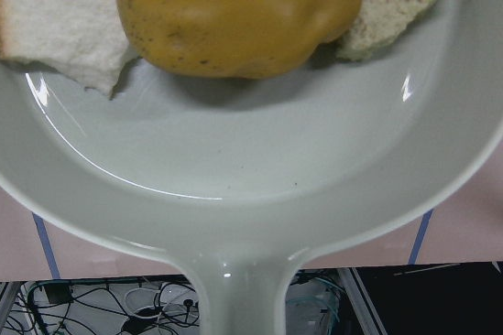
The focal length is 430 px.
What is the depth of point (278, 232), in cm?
16.4
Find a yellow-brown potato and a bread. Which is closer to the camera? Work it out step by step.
Yellow-brown potato: at (213, 38), depth: about 14.1 cm
Bread: at (76, 37), depth: about 18.0 cm
Comparison: 14.1 < 18.0
Closer to the camera: yellow-brown potato
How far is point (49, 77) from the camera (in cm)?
19.3
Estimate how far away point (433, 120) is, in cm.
17.0
